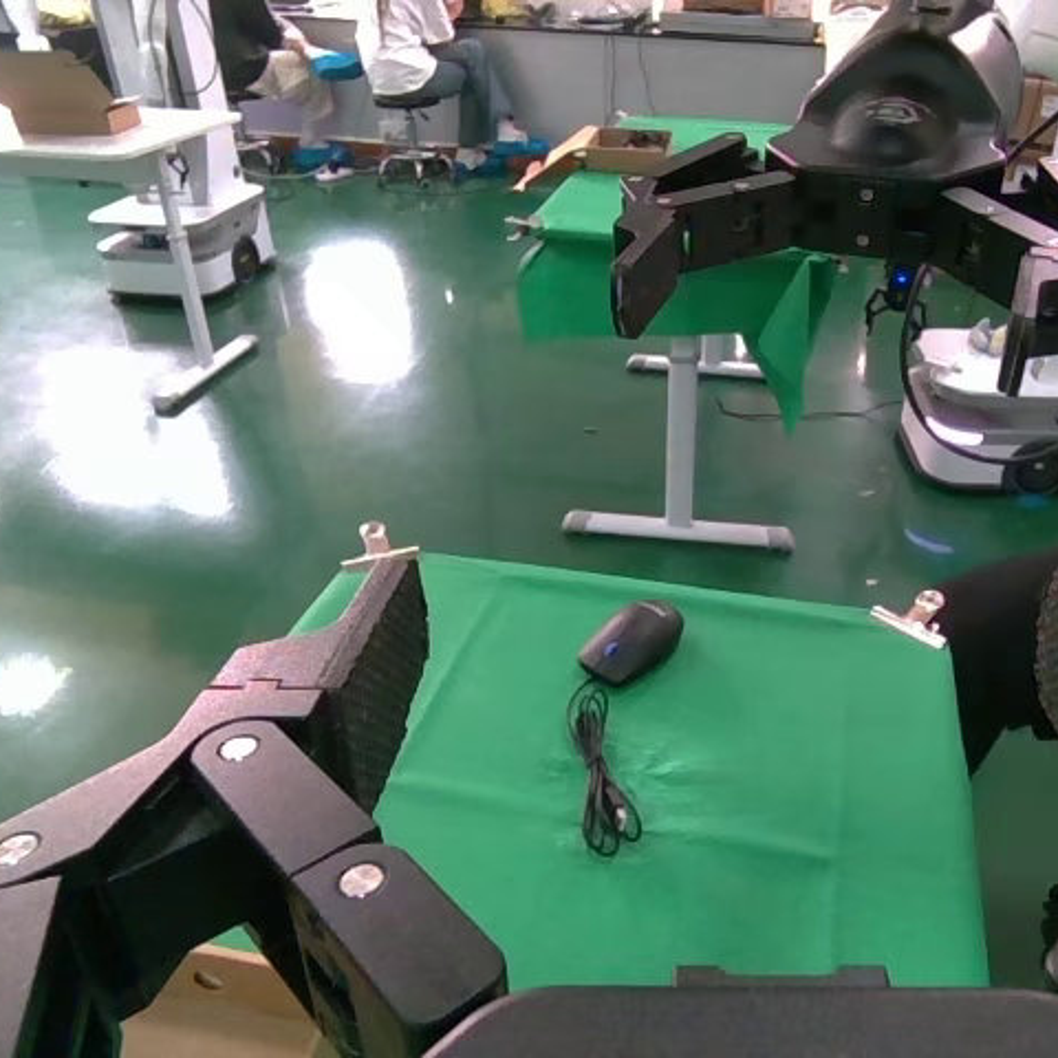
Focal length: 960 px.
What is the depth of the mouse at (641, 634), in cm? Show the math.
True size ≈ 9.8 cm
Edges: (595, 681), (671, 604)
Size in the image = √((671 - 595)² + (681 - 604)²) = 108 px
Depth = focal length · true size / size in the image = 960 · 9.8 / 108 = 87.1 cm
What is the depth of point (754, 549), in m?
2.351
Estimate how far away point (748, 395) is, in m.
3.036
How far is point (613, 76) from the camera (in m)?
5.117
